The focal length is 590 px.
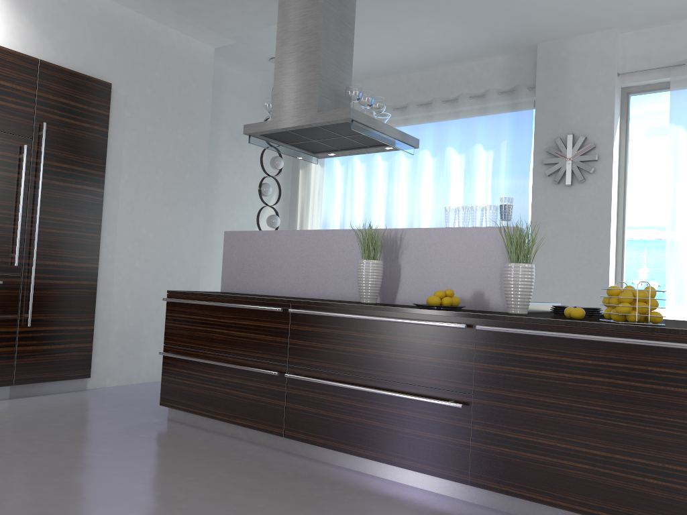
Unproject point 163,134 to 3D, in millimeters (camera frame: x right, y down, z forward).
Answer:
(-1623, -1109, 5362)

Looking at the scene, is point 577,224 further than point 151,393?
Yes

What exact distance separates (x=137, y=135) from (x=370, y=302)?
2920 millimetres

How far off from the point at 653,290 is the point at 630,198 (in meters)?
3.60

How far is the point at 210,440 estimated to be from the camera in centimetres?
348

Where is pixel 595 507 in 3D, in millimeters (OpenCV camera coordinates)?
(985, 977, 2327)

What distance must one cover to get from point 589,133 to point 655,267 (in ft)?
4.56

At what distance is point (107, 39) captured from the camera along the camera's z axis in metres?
4.90

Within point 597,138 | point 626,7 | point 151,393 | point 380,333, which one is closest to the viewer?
point 380,333

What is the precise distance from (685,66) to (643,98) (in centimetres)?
46

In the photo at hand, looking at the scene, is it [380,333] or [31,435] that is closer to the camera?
[380,333]

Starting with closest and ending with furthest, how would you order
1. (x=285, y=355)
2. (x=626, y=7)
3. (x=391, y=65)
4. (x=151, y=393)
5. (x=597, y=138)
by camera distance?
(x=285, y=355) → (x=151, y=393) → (x=626, y=7) → (x=597, y=138) → (x=391, y=65)

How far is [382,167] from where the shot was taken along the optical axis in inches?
279

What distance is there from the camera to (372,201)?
23.6 ft

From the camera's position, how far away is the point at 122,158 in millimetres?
5029

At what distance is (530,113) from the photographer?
6111 mm

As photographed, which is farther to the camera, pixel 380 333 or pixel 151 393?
pixel 151 393

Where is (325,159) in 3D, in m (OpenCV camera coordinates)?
(-0.23, -1.25, 7.61)

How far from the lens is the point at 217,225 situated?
703cm

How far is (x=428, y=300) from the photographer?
302 centimetres

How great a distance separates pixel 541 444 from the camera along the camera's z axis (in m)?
2.47

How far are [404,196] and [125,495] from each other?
495 centimetres

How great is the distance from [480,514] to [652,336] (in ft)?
3.40
